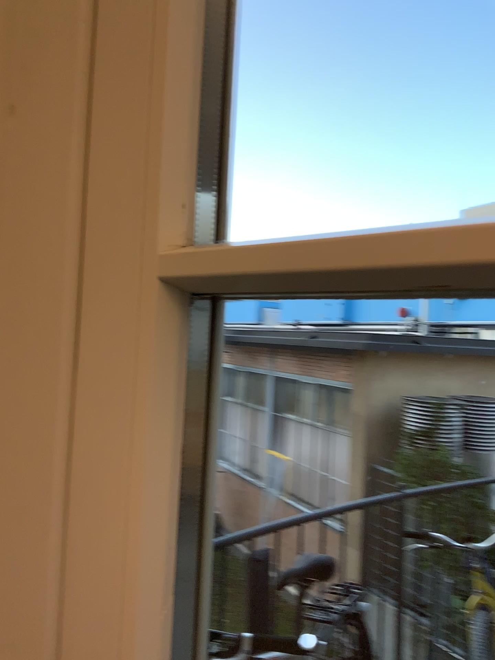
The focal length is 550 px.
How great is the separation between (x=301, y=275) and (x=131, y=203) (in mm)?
149

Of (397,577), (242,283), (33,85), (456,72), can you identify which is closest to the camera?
(242,283)

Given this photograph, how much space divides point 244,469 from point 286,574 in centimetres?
22

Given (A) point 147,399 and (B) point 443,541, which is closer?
(A) point 147,399

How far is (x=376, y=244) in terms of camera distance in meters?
0.26

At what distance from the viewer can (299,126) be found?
906mm

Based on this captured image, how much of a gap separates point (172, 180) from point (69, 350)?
0.49ft

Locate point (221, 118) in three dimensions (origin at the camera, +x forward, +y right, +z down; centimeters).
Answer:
(40, -2, -15)

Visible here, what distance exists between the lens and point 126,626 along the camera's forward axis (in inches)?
13.8

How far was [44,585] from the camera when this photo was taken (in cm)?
41

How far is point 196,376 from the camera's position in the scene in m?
0.38

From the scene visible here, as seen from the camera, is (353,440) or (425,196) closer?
(353,440)

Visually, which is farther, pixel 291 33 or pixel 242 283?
pixel 291 33

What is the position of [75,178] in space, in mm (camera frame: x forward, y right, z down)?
(407, -127, -107)

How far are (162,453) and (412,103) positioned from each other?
1199 mm

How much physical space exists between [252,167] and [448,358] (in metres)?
0.87

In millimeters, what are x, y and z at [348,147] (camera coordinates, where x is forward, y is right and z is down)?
(1054, 195, -337)

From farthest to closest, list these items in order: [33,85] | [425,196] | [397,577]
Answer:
1. [425,196]
2. [397,577]
3. [33,85]

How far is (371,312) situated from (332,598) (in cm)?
59

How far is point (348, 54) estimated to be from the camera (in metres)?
1.04

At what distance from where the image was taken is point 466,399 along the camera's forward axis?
59.9 inches

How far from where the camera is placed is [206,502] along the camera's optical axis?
1.28 ft

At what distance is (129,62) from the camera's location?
385 millimetres
